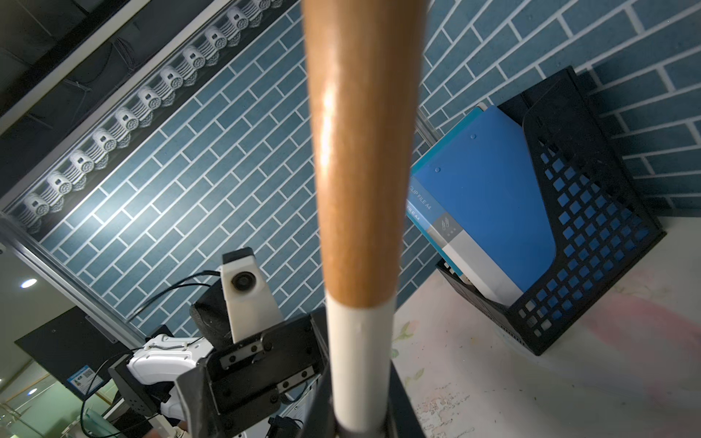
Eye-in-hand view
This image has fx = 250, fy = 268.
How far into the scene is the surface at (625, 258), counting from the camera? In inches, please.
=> The surface at (625, 258) sits about 14.4 inches away.
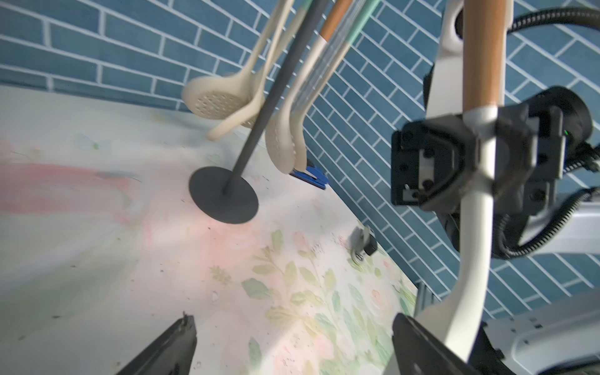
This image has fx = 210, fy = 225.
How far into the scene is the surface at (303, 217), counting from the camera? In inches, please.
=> The surface at (303, 217) sits about 20.6 inches away.
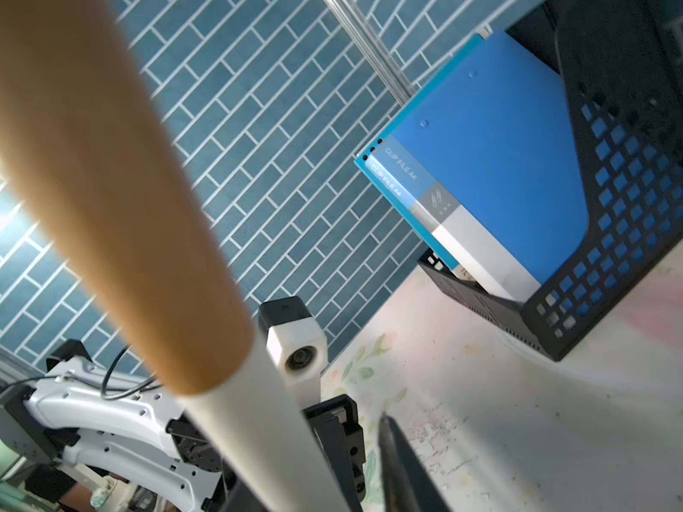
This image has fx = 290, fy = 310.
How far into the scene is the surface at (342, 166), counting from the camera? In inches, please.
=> The surface at (342, 166) sits about 28.0 inches away.
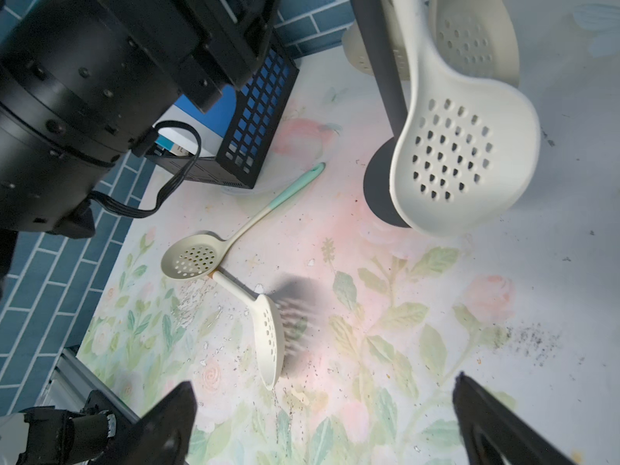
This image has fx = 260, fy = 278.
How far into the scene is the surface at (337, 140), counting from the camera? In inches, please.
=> The surface at (337, 140) sits about 17.4 inches away.
